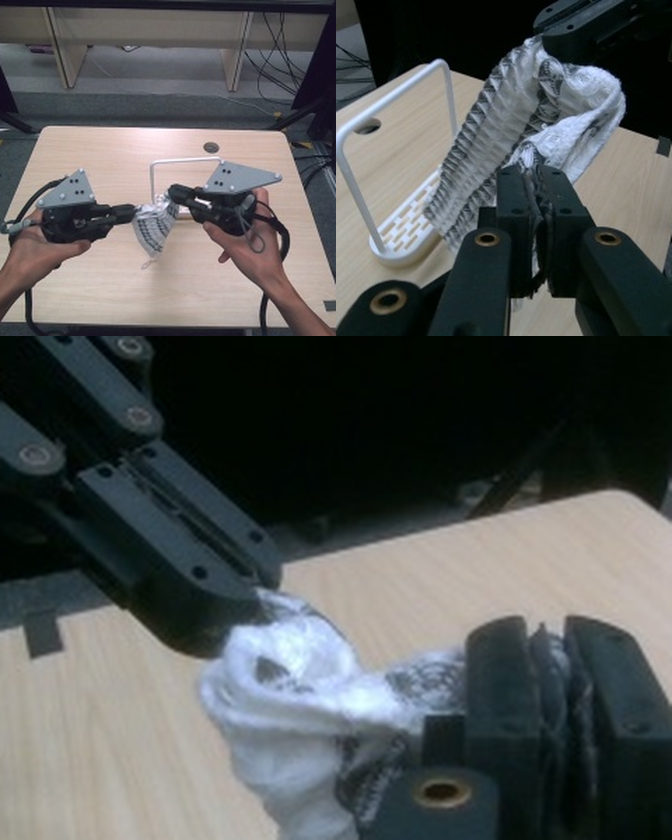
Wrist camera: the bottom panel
Operator: what is distance between point (324,397) and the cloth seen at (308,710)
[a] 25cm
[b] 43cm
[c] 75cm
[d] 129cm
Robot: d
Operator: Can you tell how far point (324,397) is from the camera?
[a] 68cm
[b] 34cm
[c] 135cm
Robot: c
Operator: I'm trying to figure out if point (406,449) or the cloth seen at (308,710) is closer to the camera. Which?
[a] the cloth seen at (308,710)
[b] point (406,449)
Robot: a
Operator: How far are point (654,443) and point (561,726) from each other?
[a] 157cm
[b] 92cm
Robot: a
Operator: What depth would a depth sensor at the camera report for point (259,604)?
[a] 65cm
[b] 135cm
[c] 31cm
[d] 15cm
Robot: d
Operator: Check which of point (654,443) and point (561,726) is farther from the camera.
[a] point (654,443)
[b] point (561,726)
Robot: a
Operator: What's the distance to point (146,765) from the camera position?
[a] 22cm
[b] 45cm
Robot: b
Operator: Quick one: depth of point (621,337)?
[a] 141cm
[b] 273cm
Robot: a
